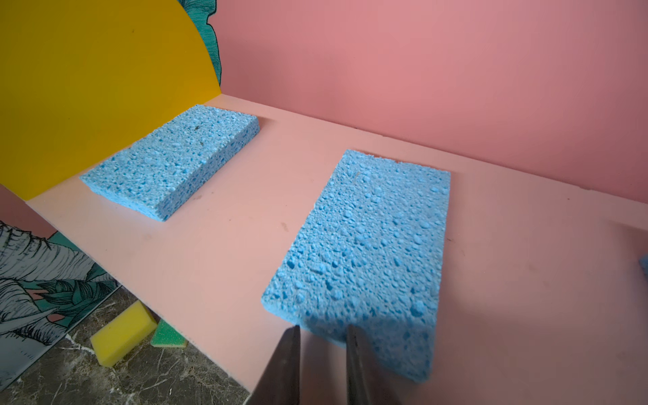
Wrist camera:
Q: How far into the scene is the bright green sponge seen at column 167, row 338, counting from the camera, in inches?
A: 19 in
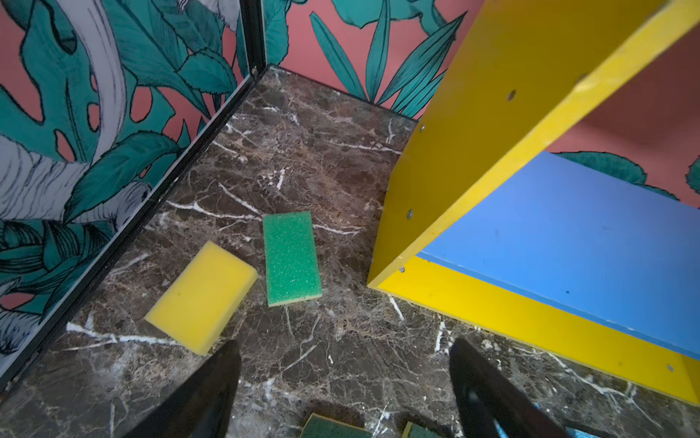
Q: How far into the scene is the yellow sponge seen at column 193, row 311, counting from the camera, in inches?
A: 11 in
